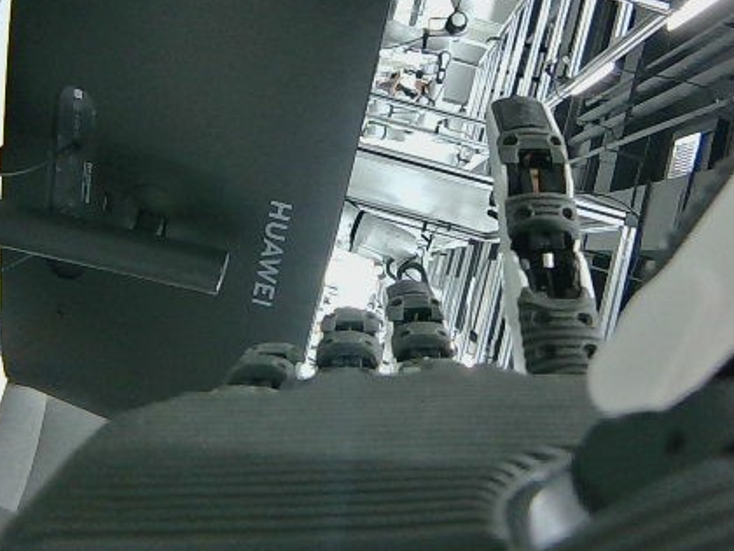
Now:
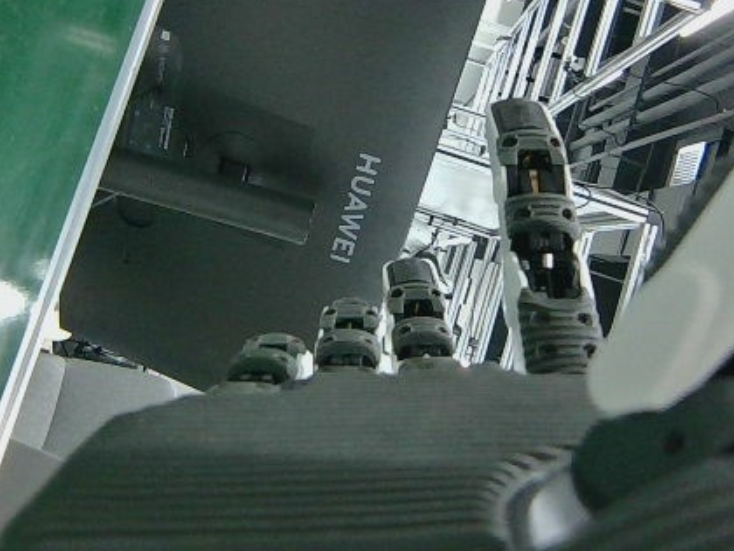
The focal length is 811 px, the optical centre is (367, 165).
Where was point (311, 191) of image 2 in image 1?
[227, 240]
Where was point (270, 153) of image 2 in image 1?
[186, 203]
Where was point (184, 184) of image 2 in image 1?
[95, 242]
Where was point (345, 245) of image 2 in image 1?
[265, 289]
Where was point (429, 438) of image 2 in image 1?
on the gripper
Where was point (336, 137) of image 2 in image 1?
[248, 186]
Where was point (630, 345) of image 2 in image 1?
on the gripper
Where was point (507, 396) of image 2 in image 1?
on the gripper
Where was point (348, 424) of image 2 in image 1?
on the gripper
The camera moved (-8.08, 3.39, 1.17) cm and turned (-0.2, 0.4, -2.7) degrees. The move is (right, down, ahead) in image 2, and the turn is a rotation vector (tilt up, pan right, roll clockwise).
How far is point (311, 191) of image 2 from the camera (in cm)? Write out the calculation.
Same point in image 1: (227, 240)
Lens distortion: small
With the camera's turn undone = (227, 240) rotated by (0.2, -0.4, 2.7) degrees = (218, 230)
Parallax in x = 218 - 311 = -93 px
Pixels from centre = 218 - 367 = -149 px
Depth = (focal length × move right - pixels from centre × move ahead) / parallax = (811 × (-8.08) - (-149) × 1.17) / (-93) = (-6552.88 - (-174.33)) / (-93) = -6378.55 / (-93) = 68.6 cm
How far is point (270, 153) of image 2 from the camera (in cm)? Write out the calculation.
Same point in image 1: (186, 203)
Lens distortion: small
With the camera's turn undone = (186, 203) rotated by (0.2, -0.4, 2.7) degrees = (179, 192)
Parallax in x = 179 - 270 = -91 px
Pixels from centre = 179 - 367 = -188 px
Depth = (focal length × move right - pixels from centre × move ahead) / parallax = (811 × (-8.08) - (-188) × 1.17) / (-91) = (-6552.88 - (-219.96)) / (-91) = -6332.92 / (-91) = 69.6 cm
